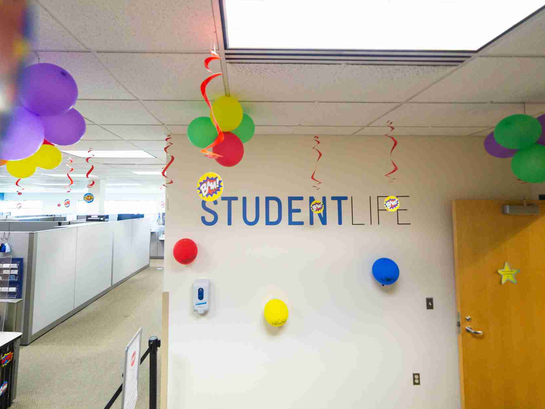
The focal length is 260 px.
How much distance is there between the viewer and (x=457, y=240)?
7.09ft

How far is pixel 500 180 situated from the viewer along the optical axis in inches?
91.2

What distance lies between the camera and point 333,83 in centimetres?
134

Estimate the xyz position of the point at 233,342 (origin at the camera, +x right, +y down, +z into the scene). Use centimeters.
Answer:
(-33, 117, 218)

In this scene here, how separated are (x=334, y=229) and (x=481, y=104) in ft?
4.40

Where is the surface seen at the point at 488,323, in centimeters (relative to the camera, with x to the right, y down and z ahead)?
(180, 99, 211)

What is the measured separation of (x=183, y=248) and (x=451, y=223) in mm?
2358

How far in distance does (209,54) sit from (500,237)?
2.61 metres

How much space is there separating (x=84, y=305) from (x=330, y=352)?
4516mm

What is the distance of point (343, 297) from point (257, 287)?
76cm

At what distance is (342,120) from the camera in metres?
1.92

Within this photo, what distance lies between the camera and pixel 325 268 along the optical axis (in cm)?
226

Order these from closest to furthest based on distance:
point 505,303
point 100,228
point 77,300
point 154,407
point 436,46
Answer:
point 436,46 < point 154,407 < point 505,303 < point 77,300 < point 100,228

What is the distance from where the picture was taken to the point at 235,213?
226 centimetres

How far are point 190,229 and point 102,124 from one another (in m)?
1.08

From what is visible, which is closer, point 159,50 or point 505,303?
point 159,50

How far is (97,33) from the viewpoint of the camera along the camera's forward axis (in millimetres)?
987

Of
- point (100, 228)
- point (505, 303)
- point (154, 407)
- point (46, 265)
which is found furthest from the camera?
point (100, 228)

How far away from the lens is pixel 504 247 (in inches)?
84.1

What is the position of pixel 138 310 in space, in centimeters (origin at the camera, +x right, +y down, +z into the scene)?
(-231, 182, 442)

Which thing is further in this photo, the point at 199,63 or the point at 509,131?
the point at 509,131

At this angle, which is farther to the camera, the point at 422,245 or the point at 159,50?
the point at 422,245

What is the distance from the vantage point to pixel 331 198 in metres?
2.29
